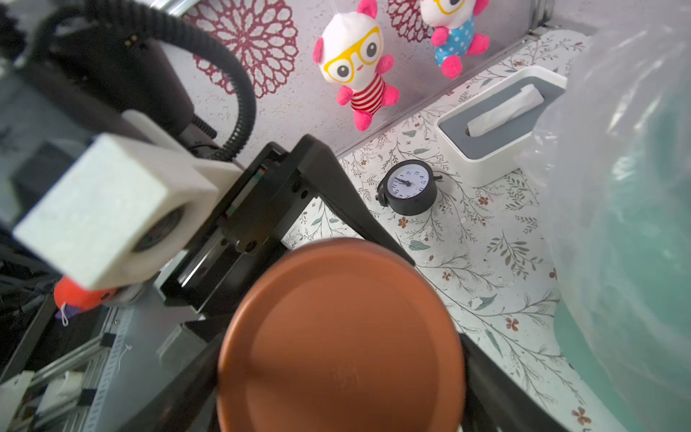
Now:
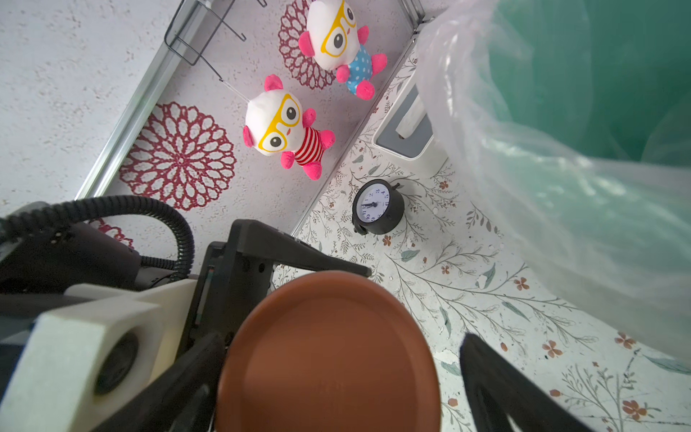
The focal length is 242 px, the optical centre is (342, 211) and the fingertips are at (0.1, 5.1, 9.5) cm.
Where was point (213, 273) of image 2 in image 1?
[262, 175]
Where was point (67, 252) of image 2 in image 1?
[134, 62]
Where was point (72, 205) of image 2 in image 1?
[161, 17]
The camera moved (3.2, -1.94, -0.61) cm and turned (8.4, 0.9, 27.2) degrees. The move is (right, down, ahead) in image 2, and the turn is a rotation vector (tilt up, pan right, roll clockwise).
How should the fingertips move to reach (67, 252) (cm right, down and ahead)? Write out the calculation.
Match in image 1: (134, 62)
Lens distortion: small, but non-square pixels can throw off triangulation
Depth by eye ≈ 12.8 cm
Right of the camera ≈ -14.6 cm
Down from the camera ≈ 2.0 cm
From the fingertips = (right, down, depth) − fingertips = (-14.6, 2.0, 12.8) − (0.1, 5.1, 9.5) = (-14.7, -3.1, 3.3) cm
Between the fingers? no
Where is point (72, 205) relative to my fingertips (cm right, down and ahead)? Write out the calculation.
Match in image 1: (161, 17)
Lens distortion: small, but non-square pixels can throw off triangulation
Depth by eye ≈ 11.3 cm
Right of the camera = (x − centre x) × depth ÷ focal length = (72 − 342) × 11.3 ÷ 242 = -12.6 cm
Down from the camera = (y − centre y) × depth ÷ focal length = (205 − 211) × 11.3 ÷ 242 = -0.3 cm
From the fingertips = (right, down, depth) − fingertips = (-12.6, -0.3, 11.3) − (0.1, 5.1, 9.5) = (-12.7, -5.4, 1.8) cm
Between the fingers? no
